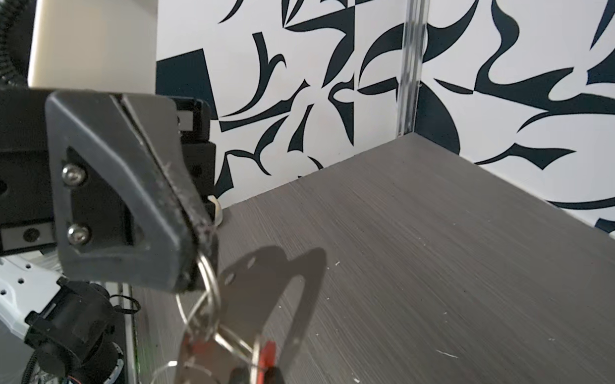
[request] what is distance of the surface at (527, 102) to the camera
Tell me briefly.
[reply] I'd say 66.2 centimeters.
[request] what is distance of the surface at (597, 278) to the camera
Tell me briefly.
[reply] I'd say 52.7 centimeters.
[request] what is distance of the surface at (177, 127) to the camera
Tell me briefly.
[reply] I'd say 11.8 centimeters.
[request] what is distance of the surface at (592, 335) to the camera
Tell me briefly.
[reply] I'd say 46.3 centimeters.
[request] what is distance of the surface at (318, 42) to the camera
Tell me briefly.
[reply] I'd say 71.1 centimeters.
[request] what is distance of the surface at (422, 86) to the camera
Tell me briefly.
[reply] I'd say 85.3 centimeters.
